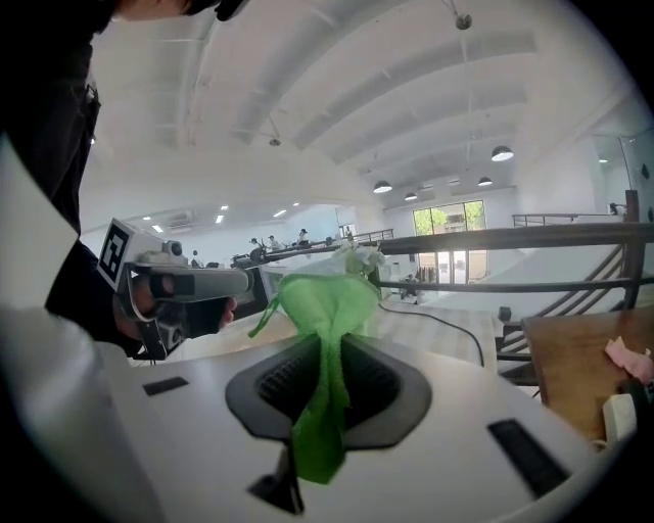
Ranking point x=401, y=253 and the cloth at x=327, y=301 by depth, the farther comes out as point x=401, y=253.
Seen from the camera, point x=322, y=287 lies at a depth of 0.12 m.
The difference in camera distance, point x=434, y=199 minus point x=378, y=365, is 4.83 m.
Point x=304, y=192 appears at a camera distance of 3.59 m.
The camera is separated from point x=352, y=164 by 4.24 m.
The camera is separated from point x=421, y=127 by 2.64 m.
